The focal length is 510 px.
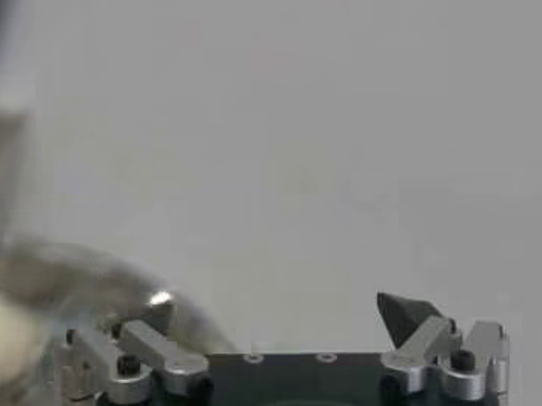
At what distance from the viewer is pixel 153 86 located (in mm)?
735

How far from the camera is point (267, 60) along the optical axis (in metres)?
0.638

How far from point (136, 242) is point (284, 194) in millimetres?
253

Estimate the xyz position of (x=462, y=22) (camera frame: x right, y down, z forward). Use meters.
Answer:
(0.196, -0.186, 0.521)

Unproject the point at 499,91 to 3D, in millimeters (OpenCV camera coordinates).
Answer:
(223, -109, 498)

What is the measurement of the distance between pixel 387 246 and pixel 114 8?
22.46 inches

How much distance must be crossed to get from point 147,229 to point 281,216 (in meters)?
0.221

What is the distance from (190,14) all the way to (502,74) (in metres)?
0.425

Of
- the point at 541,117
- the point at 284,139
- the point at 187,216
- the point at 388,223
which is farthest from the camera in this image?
the point at 187,216

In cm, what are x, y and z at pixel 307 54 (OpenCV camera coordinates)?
(4.3, -17.9, 60.9)

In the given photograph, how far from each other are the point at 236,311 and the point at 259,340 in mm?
48

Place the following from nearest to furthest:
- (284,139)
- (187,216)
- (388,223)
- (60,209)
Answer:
(388,223) < (284,139) < (187,216) < (60,209)

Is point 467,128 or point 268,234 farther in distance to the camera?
point 268,234

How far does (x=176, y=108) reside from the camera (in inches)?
27.94

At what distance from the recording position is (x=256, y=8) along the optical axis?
0.652 meters

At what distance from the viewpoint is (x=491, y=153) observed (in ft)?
1.630

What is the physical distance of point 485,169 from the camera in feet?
1.637

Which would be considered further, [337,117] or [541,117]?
[337,117]

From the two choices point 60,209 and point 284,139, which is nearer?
point 284,139

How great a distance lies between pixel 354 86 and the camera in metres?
0.576

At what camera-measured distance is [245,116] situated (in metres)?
0.650

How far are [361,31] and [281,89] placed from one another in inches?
4.60

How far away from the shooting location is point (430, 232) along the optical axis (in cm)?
52.1
